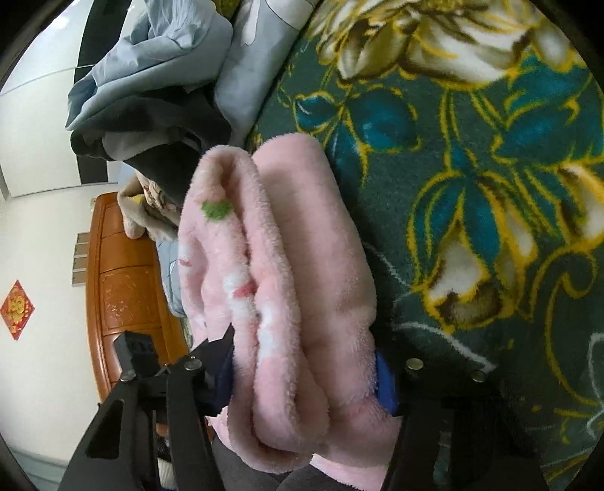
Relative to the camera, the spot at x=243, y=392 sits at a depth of 7.9 centimetres.
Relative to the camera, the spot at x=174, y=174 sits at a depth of 26.5 centimetres.
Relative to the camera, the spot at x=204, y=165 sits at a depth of 10.0 centimetres.
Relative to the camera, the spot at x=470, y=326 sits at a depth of 7.6 centimetres.
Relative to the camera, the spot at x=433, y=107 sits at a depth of 7.8 centimetres.
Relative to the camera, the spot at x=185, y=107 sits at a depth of 18.5 centimetres.
